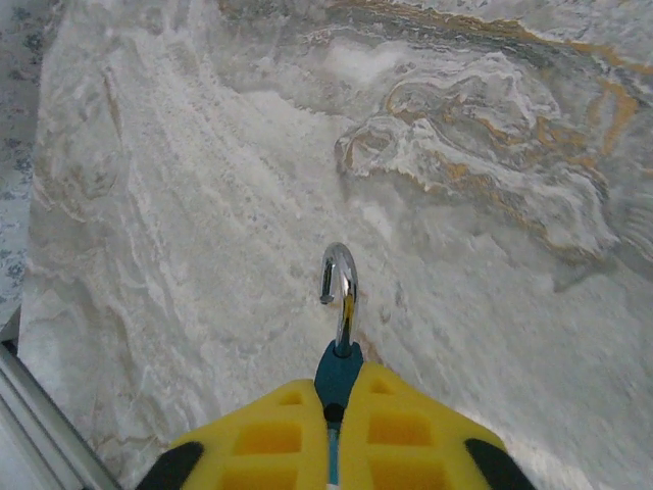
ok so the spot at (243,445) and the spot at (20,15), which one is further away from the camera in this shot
the spot at (20,15)

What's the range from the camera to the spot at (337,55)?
approximately 6.5 in

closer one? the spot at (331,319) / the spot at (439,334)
the spot at (439,334)

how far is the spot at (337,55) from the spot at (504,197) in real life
approximately 3.6 in

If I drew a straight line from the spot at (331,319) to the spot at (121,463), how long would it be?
approximately 8.9 in

